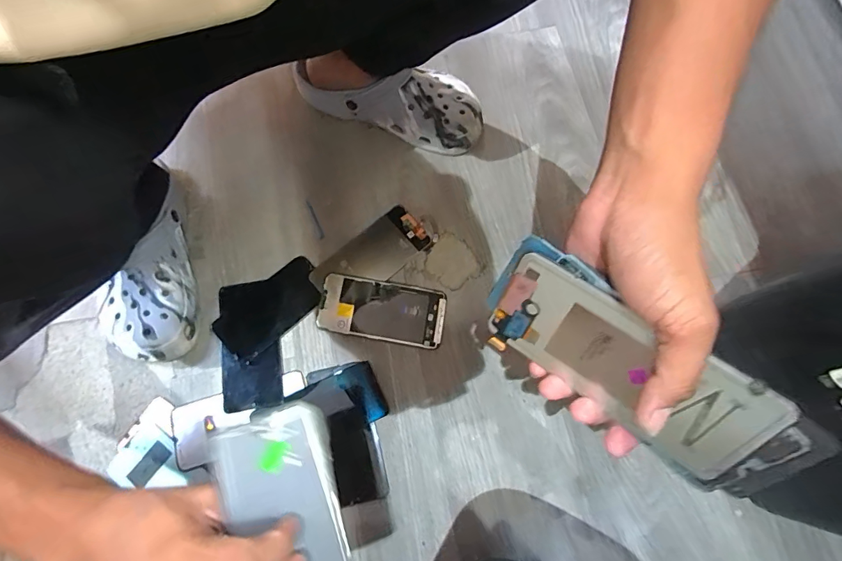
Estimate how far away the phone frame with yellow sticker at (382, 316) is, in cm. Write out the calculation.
Opposite edges: (321, 299), (444, 322)
True size: about 15.6 cm
Size in the image = sqrt((444 - 321)^2 + (322 - 299)^2) = 125 px
Focal length: about 430 px
Depth = focal length * true size / size in the image = 430 * 15.6 / 125 = 53.7 cm
